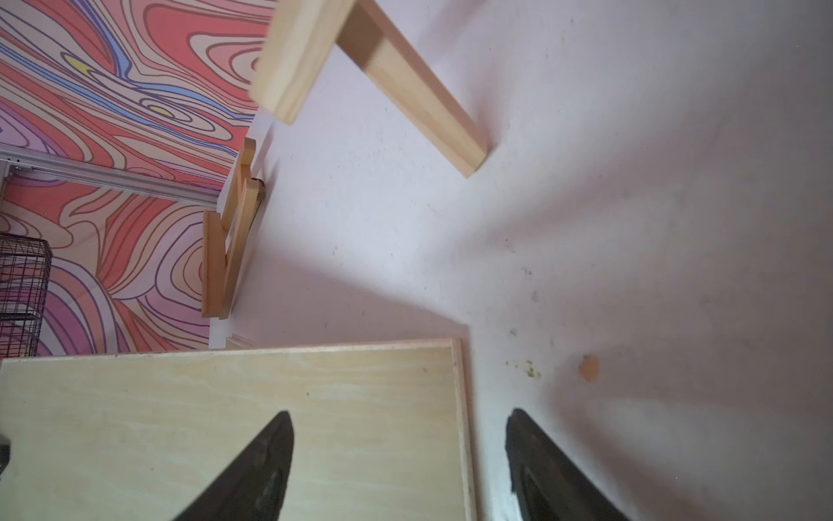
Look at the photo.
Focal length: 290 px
What is the fingertip distance to the large pale wooden board at x=126, y=431 (cm)? 26.5 cm
